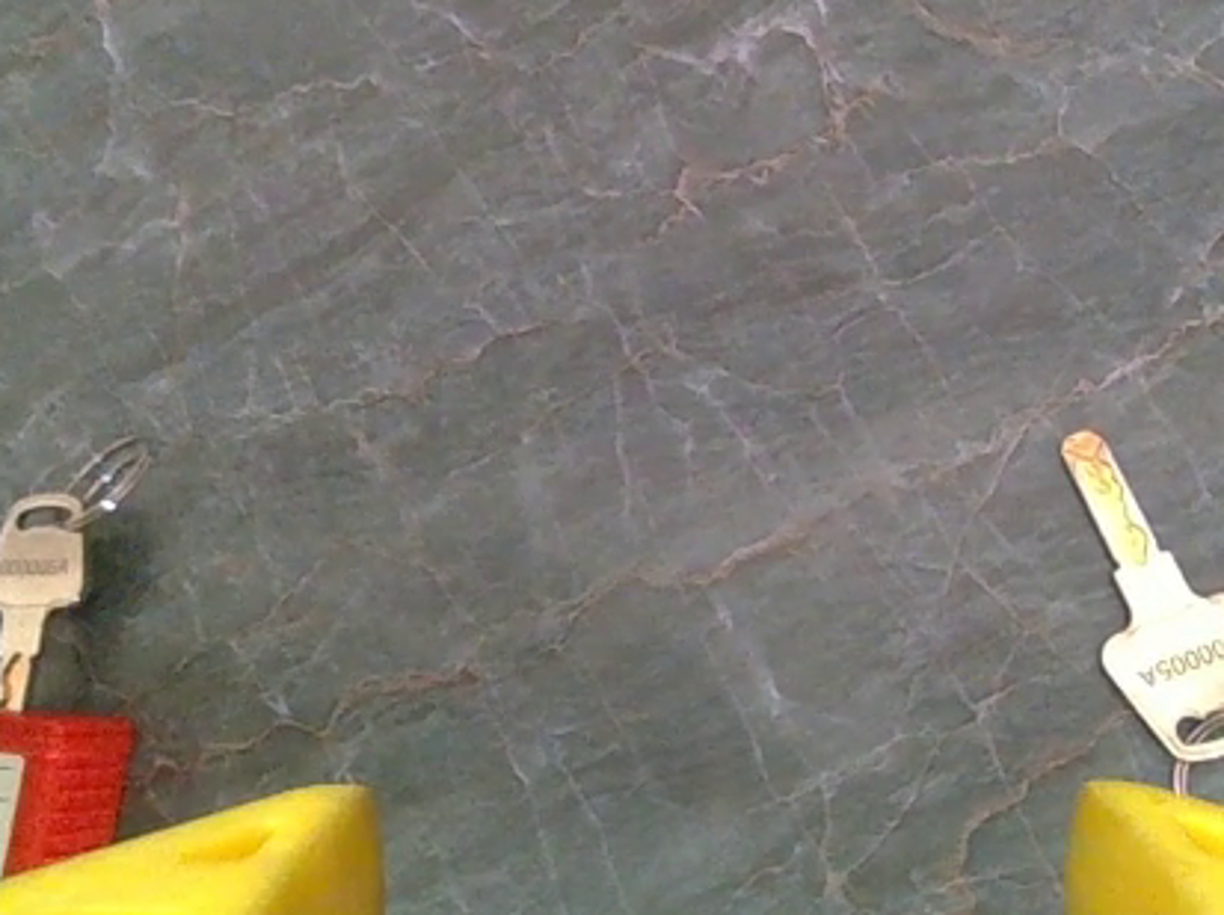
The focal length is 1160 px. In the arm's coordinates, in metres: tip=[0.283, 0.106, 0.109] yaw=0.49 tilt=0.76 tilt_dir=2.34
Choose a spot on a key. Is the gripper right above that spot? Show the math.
Key: pixel (34, 575)
Where the gripper would land: (874, 787)
Gap right in the picture: about -0.153 m
Gap up in the picture: about 0.035 m
Picture right, in the arm's axes = (cos(yaw), sin(yaw)) = (cos(0.49), sin(0.49)) = (0.882, 0.471)
Picture up, in the arm's axes = (-sin(yaw), cos(yaw)) = (-0.471, 0.882)
Move = gap right * picture right + gap up * picture up = -0.153 * (0.882, 0.471) + 0.035 * (-0.471, 0.882) = (-0.151, -0.041) m
Target = tip + move = (0.283, 0.106) + (-0.151, -0.041) = (0.132, 0.065) m
Distance to move = sqrt((-0.151)^2 + (-0.041)^2) = 0.156 m
Lined up (within 0.02 m)? 0.156 >= 0.02, so no
